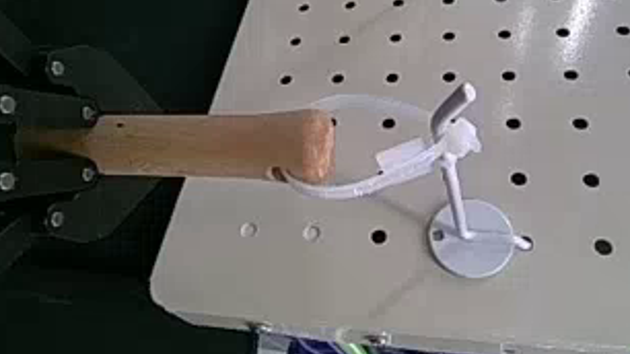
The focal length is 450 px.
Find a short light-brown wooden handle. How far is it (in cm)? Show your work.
Location: (217, 145)
Endpoints: (19, 147), (334, 147)
Apparent size = 334 − 19 = 315 px
Real size ≈ 8.0 cm
Distance = focal length × real size ÷ apparent size = 450 × 8.0 ÷ 315 = 11.4 cm
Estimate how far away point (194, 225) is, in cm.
20.3
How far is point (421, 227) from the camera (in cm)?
18.6
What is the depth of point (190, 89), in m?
0.281
